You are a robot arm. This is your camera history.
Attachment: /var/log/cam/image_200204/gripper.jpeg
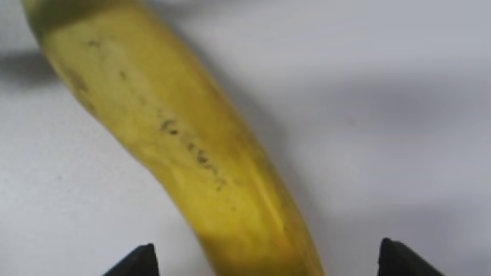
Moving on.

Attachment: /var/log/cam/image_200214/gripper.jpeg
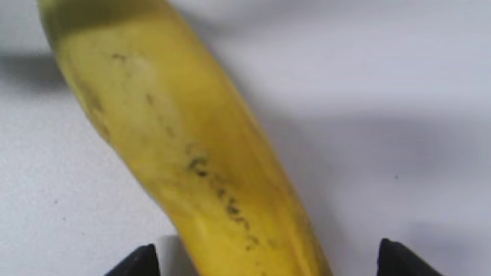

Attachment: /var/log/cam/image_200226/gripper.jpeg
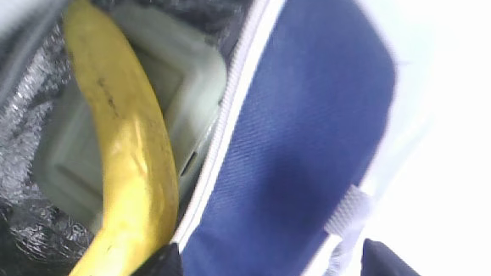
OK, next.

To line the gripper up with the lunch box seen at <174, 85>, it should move 56 mm to the left and 21 mm up.
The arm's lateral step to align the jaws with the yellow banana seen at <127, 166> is 74 mm to the left.
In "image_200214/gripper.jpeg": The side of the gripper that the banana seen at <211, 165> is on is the left.
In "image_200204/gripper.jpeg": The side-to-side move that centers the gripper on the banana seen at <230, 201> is 11 mm to the left.
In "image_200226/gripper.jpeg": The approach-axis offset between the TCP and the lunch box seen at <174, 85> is 168 mm.
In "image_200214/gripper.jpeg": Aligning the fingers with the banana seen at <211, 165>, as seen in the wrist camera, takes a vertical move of 36 mm up.
